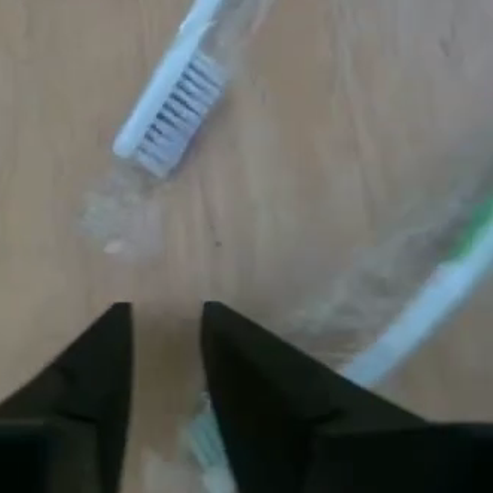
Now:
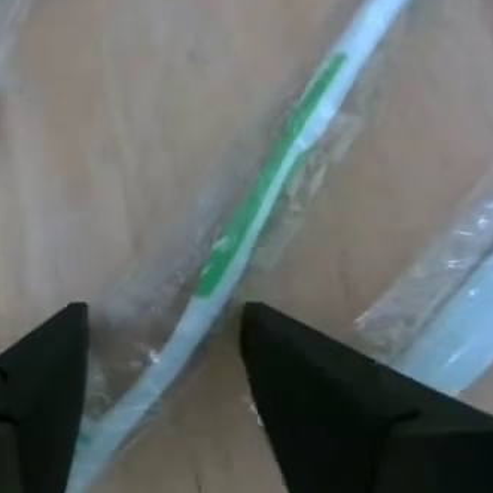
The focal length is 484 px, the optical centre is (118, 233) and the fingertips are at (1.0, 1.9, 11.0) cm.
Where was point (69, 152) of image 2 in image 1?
[301, 142]
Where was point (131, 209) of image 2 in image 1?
[366, 201]
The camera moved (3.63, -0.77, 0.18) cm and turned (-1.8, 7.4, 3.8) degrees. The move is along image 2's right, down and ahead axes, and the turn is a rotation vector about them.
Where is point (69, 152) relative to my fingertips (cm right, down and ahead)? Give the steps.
In image 1: (301, 142)
Lens distortion: small
With the camera's turn undone = (301, 142) rotated by (1.8, -7.4, -3.8) degrees = (227, 120)
Parallax in x = 227 - 69 = 158 px
Pixels from centre = 227 - 118 = 109 px
Depth = (focal length × move right - pixels from centre × move ahead) / parallax = (484 × 3.63 - 109 × 0.18) / 158 = (1756.92 - 19.62) / 158 = 1737.3 / 158 = 11.0 cm
Right of the camera = (x - centre x) × depth / focal length = (69 - 118) × 11.0 / 484 = -1.1 cm
Down from the camera = (y - centre y) × depth / focal length = (152 - 233) × 11.0 / 484 = -1.8 cm
From the fingertips = (right, down, depth) - fingertips = (-1.1, -1.8, 11.0) - (1.0, 1.9, 11.0) = (-2.1, -3.7, 0.0) cm
Would the fingertips close on that exact spot? no
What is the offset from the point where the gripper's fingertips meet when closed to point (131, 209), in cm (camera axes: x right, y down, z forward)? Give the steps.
In image 1: (366, 201)
Lens distortion: small
With the camera's turn undone = (366, 201) rotated by (1.8, -7.4, -3.8) degrees = (289, 174)
Parallax in x = 289 - 131 = 158 px
Pixels from centre = 289 - 118 = 171 px
Depth = (focal length × move right - pixels from centre × move ahead) / parallax = (484 × 3.63 - 171 × 0.18) / 158 = (1756.92 - 30.78) / 158 = 1726.14 / 158 = 10.9 cm
Right of the camera = (x - centre x) × depth / focal length = (131 - 118) × 10.9 / 484 = 0.3 cm
Down from the camera = (y - centre y) × depth / focal length = (209 - 233) × 10.9 / 484 = -0.5 cm
From the fingertips = (right, down, depth) - fingertips = (0.3, -0.5, 10.9) - (1.0, 1.9, 11.0) = (-0.7, -2.4, -0.1) cm
Would the fingertips close on that exact spot? no
